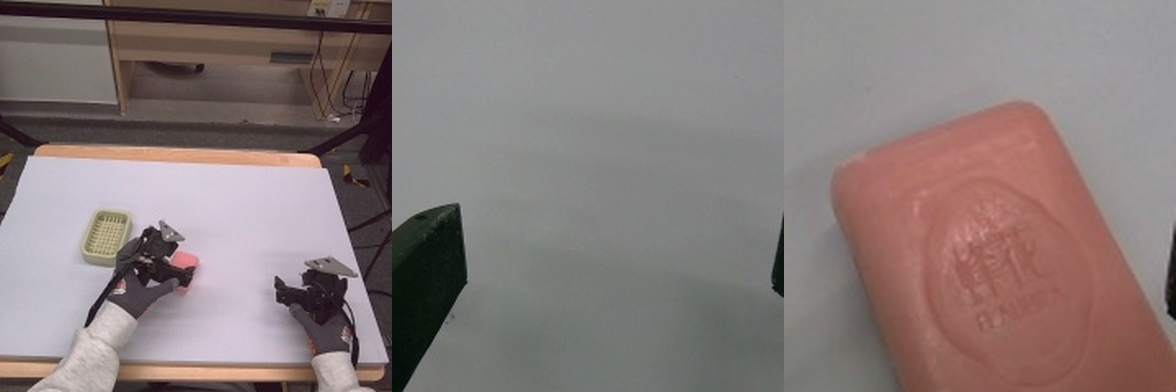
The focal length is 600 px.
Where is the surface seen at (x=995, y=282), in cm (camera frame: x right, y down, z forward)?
(0.2, 1.7, 11.8)

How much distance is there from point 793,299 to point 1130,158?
94 millimetres

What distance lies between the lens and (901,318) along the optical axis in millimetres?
116

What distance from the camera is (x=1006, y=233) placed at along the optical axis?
0.402ft

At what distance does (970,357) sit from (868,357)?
1.37 inches

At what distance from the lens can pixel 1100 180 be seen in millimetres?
162

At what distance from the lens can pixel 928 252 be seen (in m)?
0.119

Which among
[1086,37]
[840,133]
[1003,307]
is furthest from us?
[1086,37]

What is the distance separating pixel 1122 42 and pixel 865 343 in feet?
0.364

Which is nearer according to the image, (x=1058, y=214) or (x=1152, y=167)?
(x=1058, y=214)

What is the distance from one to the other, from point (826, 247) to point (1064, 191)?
60 mm

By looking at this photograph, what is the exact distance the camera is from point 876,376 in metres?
0.136

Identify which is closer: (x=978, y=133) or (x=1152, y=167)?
(x=978, y=133)

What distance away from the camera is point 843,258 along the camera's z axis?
0.145 metres

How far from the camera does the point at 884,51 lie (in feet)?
0.553

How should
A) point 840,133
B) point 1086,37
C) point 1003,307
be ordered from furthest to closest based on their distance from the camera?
point 1086,37, point 840,133, point 1003,307

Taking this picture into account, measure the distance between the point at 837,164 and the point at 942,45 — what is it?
47mm

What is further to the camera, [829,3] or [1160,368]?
[829,3]

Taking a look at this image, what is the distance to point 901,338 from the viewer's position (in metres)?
0.115

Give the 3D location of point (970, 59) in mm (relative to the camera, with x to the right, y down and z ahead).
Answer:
(-3, -39, 171)

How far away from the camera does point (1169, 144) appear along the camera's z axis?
0.550 ft

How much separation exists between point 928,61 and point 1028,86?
2.9 centimetres

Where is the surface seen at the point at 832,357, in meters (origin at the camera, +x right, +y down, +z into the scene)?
(-0.035, 0.037, 0.136)
